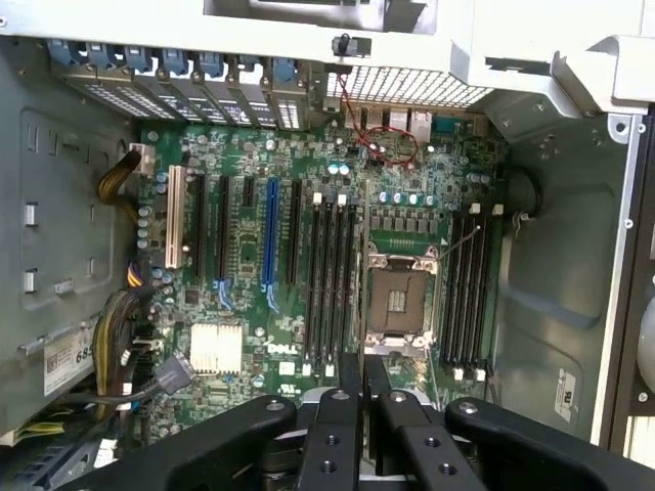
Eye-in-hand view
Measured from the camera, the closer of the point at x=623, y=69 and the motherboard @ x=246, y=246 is the point at x=623, y=69.
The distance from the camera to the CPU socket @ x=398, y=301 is 0.36 m.
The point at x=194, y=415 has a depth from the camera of 0.36 m.
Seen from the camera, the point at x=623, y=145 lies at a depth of 0.22 m.
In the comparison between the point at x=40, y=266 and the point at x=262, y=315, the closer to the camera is the point at x=40, y=266.
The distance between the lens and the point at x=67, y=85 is 0.25 m.
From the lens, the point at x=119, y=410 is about 0.32 m away.
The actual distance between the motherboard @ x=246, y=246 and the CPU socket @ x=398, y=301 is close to 0.14 m.
